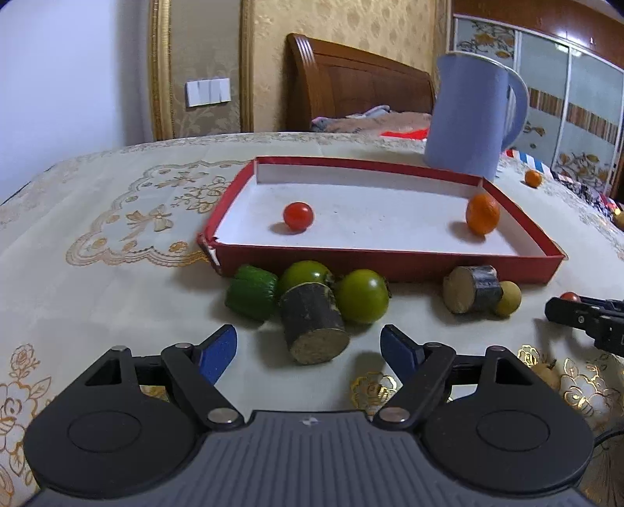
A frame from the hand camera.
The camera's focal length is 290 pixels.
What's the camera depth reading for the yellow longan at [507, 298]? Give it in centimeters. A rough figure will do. roughly 18 cm
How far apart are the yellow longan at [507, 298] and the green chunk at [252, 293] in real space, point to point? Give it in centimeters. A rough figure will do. roughly 18 cm
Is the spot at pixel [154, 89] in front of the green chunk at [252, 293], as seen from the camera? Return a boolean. false
